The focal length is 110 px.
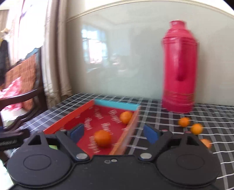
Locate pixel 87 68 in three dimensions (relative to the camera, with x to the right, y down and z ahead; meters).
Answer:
(-0.162, -0.183, 0.634)

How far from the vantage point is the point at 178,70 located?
30.2 centimetres

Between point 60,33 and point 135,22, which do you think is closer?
point 135,22

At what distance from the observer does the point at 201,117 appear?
0.302 m

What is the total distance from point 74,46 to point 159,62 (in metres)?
0.533

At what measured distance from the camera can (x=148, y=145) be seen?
9.40 inches

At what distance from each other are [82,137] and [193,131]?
30.6 cm

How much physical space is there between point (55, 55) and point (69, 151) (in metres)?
0.671

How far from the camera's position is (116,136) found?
273mm

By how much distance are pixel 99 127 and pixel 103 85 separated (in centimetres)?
34.6

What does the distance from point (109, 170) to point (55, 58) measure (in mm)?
689

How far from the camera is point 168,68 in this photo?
1.161 ft

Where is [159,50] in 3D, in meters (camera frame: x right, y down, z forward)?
(0.215, -0.233, 0.445)

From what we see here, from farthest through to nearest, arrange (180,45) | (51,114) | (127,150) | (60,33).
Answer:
(60,33)
(51,114)
(180,45)
(127,150)

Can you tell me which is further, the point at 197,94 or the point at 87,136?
the point at 197,94

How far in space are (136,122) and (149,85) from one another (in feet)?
0.929

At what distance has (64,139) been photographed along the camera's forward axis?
7.3cm

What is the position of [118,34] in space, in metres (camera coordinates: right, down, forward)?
(0.019, -0.339, 0.498)

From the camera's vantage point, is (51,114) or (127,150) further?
(51,114)

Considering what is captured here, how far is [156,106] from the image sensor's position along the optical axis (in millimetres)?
434

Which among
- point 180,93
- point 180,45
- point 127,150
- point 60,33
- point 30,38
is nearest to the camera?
point 127,150

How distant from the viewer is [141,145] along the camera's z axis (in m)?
0.241

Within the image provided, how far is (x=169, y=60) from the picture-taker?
0.334 m
